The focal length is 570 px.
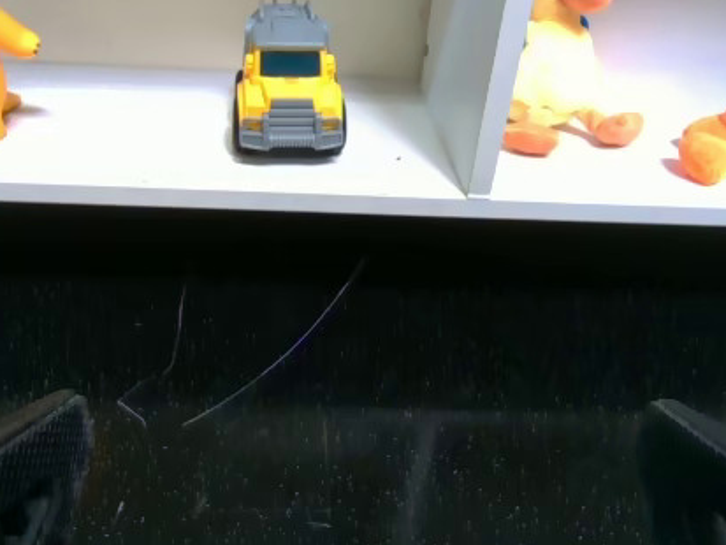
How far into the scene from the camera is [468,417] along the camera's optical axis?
299mm

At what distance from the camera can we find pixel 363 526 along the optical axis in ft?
0.798

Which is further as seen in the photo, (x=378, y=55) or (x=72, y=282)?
(x=378, y=55)

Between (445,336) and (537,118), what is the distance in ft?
0.469

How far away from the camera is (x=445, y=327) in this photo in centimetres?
35.6

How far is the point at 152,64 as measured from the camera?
435mm

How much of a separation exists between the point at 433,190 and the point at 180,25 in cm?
25.8

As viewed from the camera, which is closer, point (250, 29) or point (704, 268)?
point (250, 29)

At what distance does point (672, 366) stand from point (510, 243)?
0.142 metres

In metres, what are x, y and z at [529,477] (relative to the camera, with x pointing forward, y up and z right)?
(0.273, -0.096, 0.078)

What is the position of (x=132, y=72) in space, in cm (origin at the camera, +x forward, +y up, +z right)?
(42.1, 15.2, -17.6)

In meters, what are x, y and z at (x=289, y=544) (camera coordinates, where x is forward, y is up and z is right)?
(0.233, -0.111, -0.030)

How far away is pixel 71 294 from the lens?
350 millimetres

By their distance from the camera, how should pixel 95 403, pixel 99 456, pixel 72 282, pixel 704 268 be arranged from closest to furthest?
1. pixel 99 456
2. pixel 95 403
3. pixel 72 282
4. pixel 704 268

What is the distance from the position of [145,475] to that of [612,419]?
236mm

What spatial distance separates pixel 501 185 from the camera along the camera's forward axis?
12.19 inches

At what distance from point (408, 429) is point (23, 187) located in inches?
9.03

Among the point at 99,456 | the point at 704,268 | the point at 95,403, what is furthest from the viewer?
the point at 704,268

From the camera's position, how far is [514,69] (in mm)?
265

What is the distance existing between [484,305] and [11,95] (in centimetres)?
33.0

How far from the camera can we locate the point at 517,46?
0.851ft

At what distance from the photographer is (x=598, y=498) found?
0.266 metres

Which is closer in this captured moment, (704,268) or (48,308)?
(48,308)
